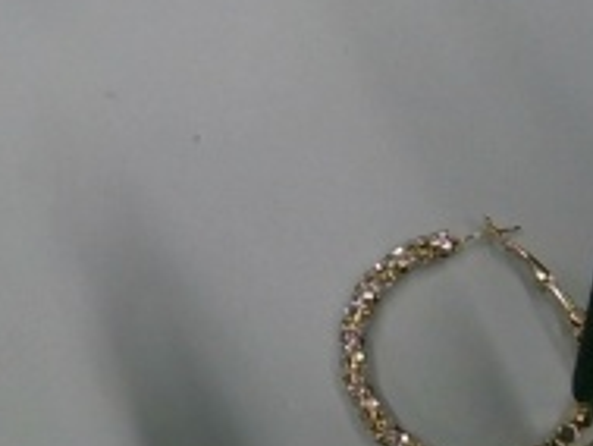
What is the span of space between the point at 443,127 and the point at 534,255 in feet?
0.097

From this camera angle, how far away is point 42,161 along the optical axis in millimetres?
141

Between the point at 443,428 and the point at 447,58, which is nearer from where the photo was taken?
the point at 443,428

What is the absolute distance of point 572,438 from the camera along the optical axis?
123 millimetres

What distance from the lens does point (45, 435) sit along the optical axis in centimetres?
12.5

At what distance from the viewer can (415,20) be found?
0.484ft

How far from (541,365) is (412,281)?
0.025m

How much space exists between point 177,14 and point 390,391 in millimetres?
91

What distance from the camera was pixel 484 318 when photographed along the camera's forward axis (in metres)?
0.129

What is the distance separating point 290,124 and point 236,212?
0.85 inches

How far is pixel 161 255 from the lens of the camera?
5.29 inches

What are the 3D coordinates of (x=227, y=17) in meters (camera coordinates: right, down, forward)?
(-0.016, -0.046, 0.150)

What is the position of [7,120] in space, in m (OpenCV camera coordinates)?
(-0.065, -0.023, 0.145)

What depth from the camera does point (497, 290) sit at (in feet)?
0.429

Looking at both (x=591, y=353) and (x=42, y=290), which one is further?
(x=42, y=290)

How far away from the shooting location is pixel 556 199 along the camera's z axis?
0.444 ft

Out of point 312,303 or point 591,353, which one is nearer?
point 591,353

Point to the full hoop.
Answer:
[352, 347]
